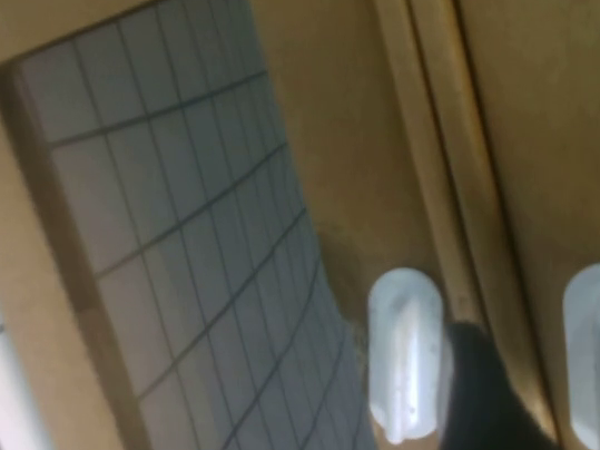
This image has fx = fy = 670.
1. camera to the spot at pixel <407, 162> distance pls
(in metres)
The camera is 0.128 m from the spot at pixel <407, 162>.
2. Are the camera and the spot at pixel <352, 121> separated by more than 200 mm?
nope
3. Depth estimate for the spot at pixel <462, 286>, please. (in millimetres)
Depth: 133 mm.
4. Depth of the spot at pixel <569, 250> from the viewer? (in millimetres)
Roughly 123 mm from the viewpoint.
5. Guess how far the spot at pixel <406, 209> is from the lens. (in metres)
Roughly 0.132 m from the viewpoint.
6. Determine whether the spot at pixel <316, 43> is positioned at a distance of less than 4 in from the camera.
nope
